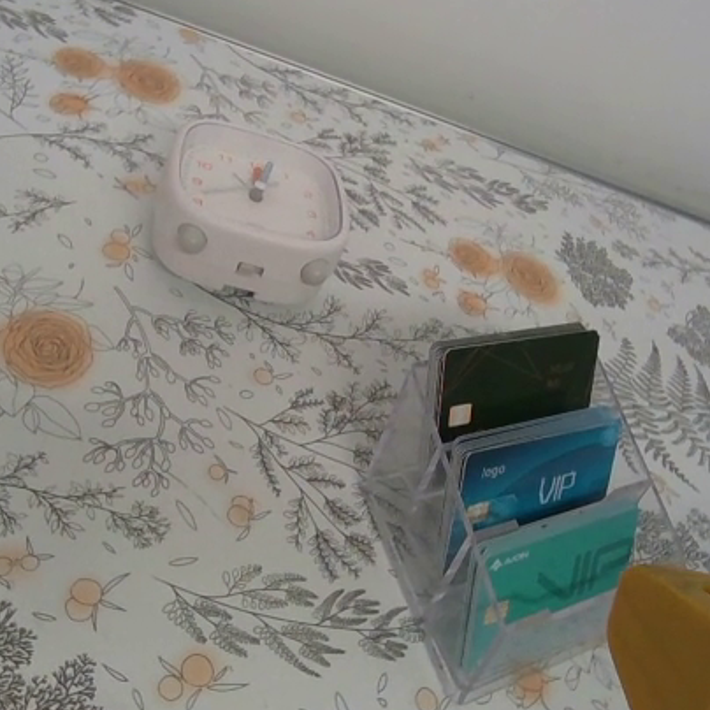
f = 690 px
**Give me the side offset to the teal credit card at [566, 557], measured from the fingertips. (Unit: centimetres) Answer in JSON. Use signs: + is right.**
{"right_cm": 11.8}

**What lateral correction lines the TCP up with the card stand at [410, 477] (centimetres)? Answer in JSON. Positive means right.**
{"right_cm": 5.6}

**Still short of the card stand at [410, 477] after the jaws advance 9 cm straight ahead? Answer in JSON.**
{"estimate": true}

**Tell me how much farther the gripper must advance to line up with the teal credit card at [566, 557]. (Unit: centimetres) Answer in JSON.**
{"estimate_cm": 14.1}

